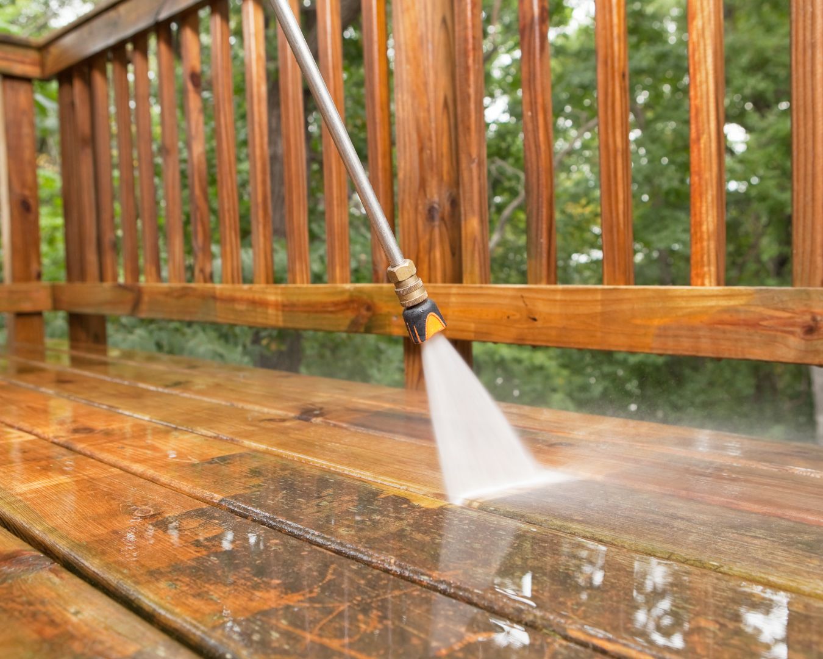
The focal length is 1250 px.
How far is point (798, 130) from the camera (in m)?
1.141
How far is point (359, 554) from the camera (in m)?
0.924
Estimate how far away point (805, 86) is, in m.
1.134
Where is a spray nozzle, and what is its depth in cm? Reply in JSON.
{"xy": [416, 302], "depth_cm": 107.2}
